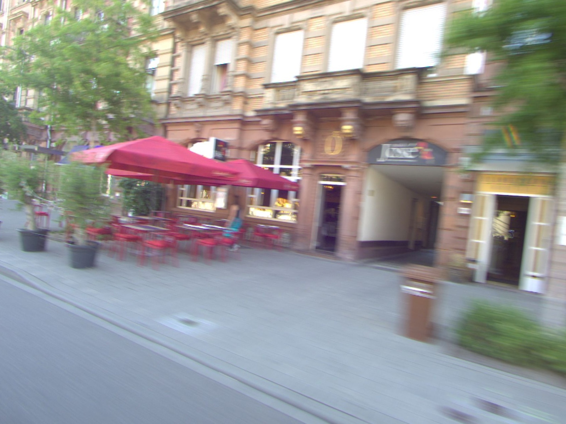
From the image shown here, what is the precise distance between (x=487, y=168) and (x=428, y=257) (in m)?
8.29

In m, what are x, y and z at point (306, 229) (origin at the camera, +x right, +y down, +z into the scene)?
(0.81, 0.56, 11.84)

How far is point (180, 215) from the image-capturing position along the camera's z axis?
46.6 feet

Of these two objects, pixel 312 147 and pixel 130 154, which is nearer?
pixel 130 154

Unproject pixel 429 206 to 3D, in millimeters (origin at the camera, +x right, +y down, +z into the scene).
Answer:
(9203, -312, 21659)

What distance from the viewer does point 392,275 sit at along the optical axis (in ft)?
30.3

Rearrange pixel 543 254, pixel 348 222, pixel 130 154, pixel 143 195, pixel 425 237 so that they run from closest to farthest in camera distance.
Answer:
1. pixel 130 154
2. pixel 543 254
3. pixel 348 222
4. pixel 143 195
5. pixel 425 237

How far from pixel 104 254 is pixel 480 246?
9.59 metres

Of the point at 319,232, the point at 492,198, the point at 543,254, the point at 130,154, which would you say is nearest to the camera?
the point at 130,154

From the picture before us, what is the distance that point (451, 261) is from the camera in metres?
9.35

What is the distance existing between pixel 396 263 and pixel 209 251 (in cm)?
661

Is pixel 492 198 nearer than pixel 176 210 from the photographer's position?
Yes

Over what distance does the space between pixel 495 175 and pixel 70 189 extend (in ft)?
32.4

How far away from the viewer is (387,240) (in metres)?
14.3

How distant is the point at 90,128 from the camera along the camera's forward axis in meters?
11.4

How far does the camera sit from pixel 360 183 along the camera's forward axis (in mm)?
10921

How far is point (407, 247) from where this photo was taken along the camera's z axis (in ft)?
60.8

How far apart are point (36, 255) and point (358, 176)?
8.54m

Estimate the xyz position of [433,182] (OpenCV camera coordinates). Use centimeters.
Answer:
(567, -107, 1309)

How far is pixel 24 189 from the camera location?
7.17 metres

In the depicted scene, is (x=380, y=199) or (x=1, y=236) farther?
(x=380, y=199)

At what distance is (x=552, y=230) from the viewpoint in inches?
327

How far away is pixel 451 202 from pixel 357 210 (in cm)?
270
